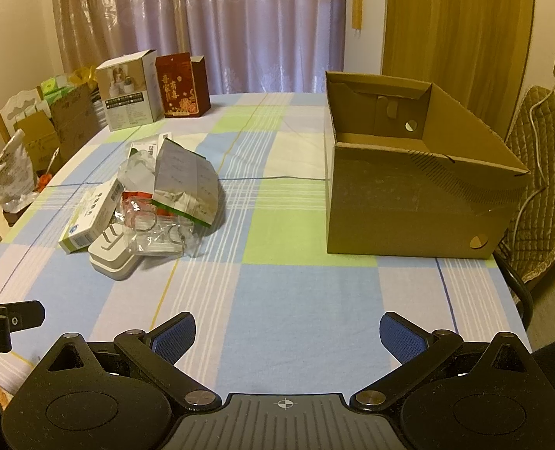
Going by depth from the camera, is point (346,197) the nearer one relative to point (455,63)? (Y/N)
Y

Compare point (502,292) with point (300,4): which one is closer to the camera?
Point (502,292) is nearer.

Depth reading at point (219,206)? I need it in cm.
About 39.0 centimetres.

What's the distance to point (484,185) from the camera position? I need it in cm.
About 22.7 centimetres.

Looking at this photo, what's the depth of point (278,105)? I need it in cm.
68.7 centimetres or so.

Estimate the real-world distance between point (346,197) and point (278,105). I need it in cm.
Close to 50.8 centimetres.

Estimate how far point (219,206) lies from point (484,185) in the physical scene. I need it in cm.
It comes to 32.2 centimetres.

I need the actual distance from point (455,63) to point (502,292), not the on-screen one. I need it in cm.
They're about 72.1 centimetres apart.

